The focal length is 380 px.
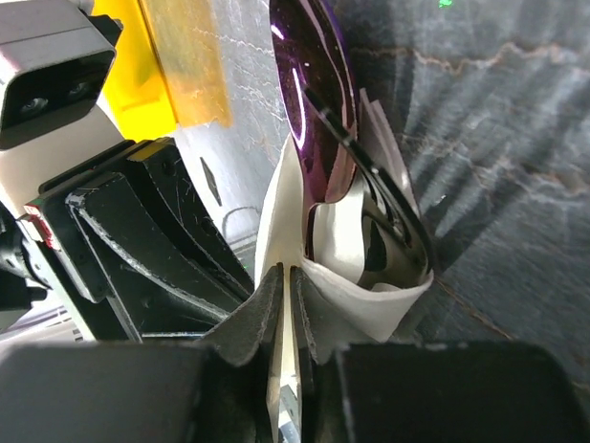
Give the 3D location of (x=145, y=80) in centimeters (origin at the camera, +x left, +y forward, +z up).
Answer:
(15.7, 39.2, 14.8)

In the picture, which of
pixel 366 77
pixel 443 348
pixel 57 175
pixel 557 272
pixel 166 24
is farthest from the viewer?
pixel 166 24

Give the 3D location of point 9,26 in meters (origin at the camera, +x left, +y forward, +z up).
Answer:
(0.084, 0.108, 0.057)

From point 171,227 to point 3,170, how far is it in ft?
0.209

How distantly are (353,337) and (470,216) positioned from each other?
0.113 feet

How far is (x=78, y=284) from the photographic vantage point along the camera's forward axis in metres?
0.156

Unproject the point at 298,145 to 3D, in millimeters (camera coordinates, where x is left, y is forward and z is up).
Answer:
(-1, 104, 21)

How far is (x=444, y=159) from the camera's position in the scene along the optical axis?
6.6cm

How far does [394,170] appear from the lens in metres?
0.079

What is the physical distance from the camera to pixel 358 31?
0.074 m

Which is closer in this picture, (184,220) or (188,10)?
(184,220)

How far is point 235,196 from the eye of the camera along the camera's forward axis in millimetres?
269

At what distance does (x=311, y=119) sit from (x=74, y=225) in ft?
0.343

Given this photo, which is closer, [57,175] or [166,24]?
[57,175]

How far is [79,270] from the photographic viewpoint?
0.148 m

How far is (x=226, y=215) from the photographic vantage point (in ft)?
1.142

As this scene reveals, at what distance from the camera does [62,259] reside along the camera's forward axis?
0.149 metres

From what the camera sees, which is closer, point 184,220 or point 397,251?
point 397,251

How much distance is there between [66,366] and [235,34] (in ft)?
0.446

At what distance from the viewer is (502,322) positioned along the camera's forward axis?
0.224 ft

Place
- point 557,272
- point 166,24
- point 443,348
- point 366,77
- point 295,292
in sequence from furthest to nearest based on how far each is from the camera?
1. point 166,24
2. point 295,292
3. point 366,77
4. point 557,272
5. point 443,348

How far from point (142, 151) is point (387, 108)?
12.4 centimetres

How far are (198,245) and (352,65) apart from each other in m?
0.114
